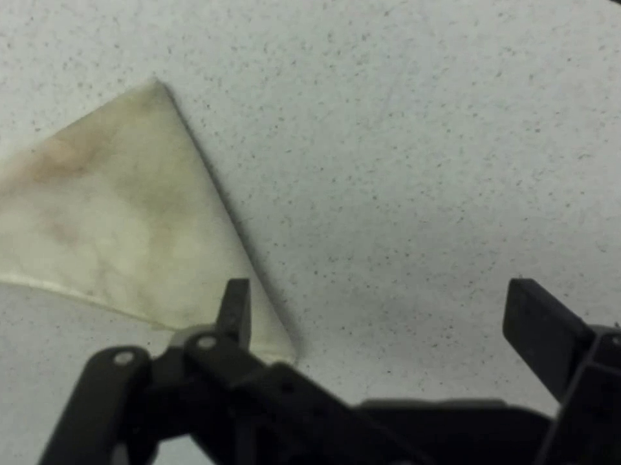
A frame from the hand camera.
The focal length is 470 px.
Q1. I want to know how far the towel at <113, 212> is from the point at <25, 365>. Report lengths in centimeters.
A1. 14.8 cm

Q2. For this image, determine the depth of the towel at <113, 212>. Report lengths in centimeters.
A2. 26.8 cm

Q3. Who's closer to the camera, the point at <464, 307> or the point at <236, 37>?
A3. the point at <236, 37>

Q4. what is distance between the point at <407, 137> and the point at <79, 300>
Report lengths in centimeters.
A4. 22.6 cm

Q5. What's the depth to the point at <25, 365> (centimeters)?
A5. 32.4 cm

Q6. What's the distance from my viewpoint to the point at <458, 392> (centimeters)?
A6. 35.6 cm

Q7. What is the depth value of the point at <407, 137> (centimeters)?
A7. 27.3 cm

